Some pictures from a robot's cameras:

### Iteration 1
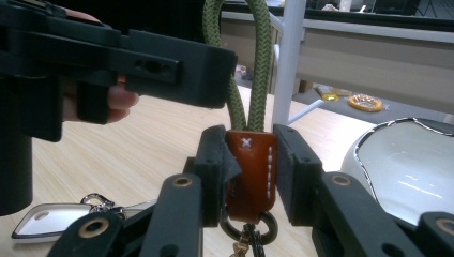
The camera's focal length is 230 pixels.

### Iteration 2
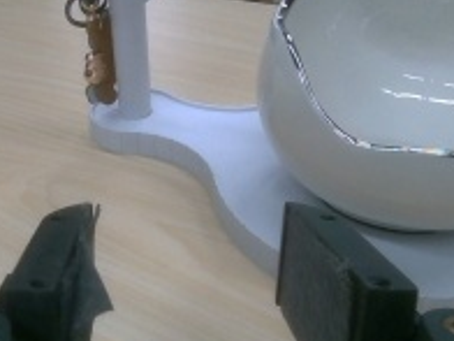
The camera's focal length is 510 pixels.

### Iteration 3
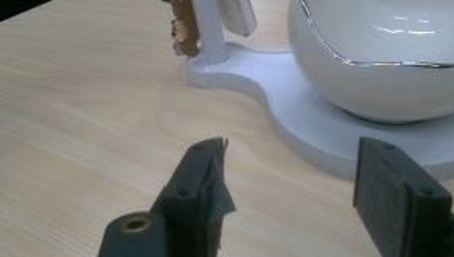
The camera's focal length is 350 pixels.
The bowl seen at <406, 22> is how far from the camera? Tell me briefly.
Close to 23 cm.
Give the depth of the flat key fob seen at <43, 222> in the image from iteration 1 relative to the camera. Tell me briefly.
About 24 cm from the camera.
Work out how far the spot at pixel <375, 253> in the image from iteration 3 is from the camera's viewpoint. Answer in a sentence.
It's about 16 cm away.
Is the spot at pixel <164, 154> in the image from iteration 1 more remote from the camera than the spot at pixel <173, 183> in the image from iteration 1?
yes
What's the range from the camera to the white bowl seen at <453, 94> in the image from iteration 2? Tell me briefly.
Depth: 26 cm.
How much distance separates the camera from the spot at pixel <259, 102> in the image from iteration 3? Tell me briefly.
Approximately 27 cm.
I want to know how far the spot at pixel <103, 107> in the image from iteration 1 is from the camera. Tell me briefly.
Somewhere near 15 cm.
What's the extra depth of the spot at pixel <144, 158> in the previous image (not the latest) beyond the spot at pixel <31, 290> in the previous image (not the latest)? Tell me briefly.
About 22 cm further away.
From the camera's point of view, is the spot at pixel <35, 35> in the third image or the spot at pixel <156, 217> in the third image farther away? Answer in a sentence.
The spot at pixel <35, 35> in the third image lies farther out.
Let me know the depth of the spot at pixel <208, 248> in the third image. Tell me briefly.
About 8 cm from the camera.
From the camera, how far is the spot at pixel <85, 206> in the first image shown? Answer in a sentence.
The camera is 25 cm from the spot at pixel <85, 206> in the first image shown.
